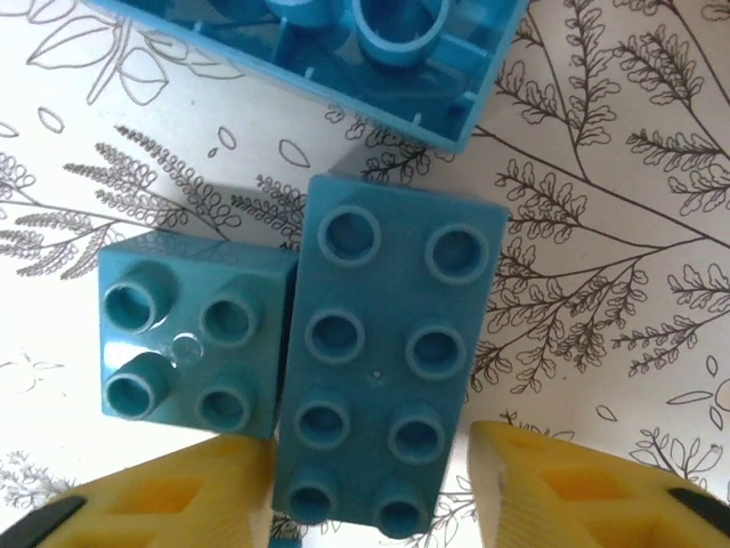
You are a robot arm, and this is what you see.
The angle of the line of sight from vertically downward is 15 degrees.
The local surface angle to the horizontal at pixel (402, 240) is 2 degrees.
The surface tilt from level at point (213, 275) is 9 degrees.
